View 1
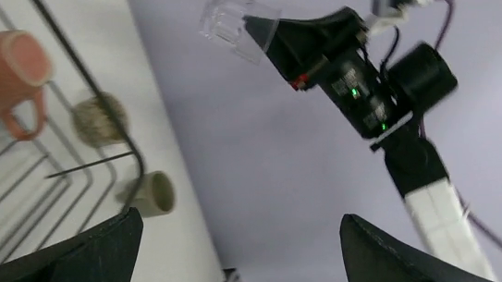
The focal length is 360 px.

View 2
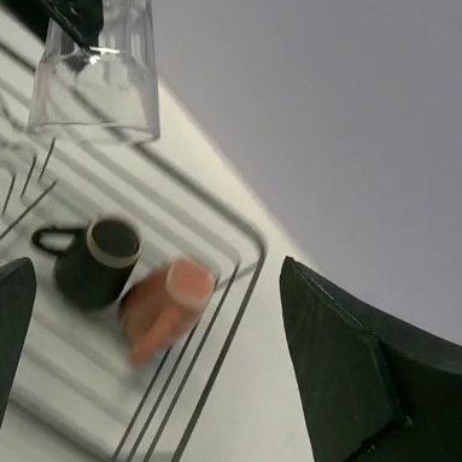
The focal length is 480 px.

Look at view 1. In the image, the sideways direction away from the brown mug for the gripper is right.
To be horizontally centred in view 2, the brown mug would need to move right.
